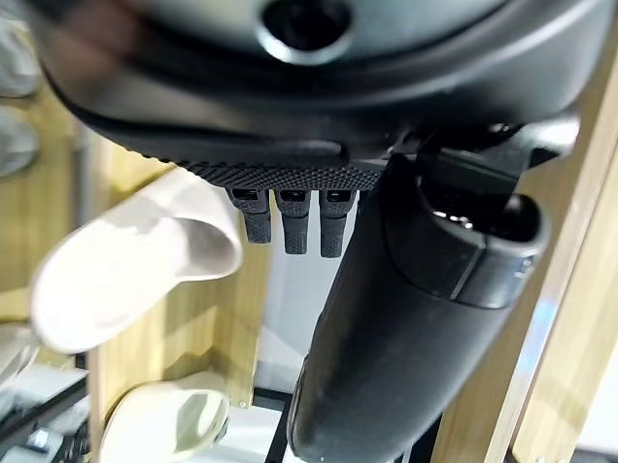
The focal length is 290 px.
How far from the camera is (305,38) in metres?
0.042

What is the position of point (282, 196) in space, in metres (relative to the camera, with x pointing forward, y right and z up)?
(0.128, -0.011, 0.015)

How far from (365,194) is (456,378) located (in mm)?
56

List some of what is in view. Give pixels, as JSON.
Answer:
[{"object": "beige-pink slipper", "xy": [135, 261]}]

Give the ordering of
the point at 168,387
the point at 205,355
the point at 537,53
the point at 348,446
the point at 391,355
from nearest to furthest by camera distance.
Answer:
the point at 537,53, the point at 391,355, the point at 348,446, the point at 168,387, the point at 205,355

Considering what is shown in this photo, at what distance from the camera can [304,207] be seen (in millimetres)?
144

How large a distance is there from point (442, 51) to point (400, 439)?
0.085 metres

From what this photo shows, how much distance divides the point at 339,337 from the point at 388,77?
0.053m

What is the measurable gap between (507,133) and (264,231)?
0.127 metres

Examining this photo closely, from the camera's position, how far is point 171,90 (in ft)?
0.159

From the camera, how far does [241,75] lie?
45 mm

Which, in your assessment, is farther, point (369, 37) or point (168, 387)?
point (168, 387)

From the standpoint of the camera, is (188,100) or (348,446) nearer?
(188,100)

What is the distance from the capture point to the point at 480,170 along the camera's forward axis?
0.049 metres

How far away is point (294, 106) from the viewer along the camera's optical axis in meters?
0.048

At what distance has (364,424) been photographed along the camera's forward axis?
0.240 feet

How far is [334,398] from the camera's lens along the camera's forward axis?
7.3 cm

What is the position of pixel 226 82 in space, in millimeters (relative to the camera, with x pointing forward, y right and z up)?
(46, -12, 22)
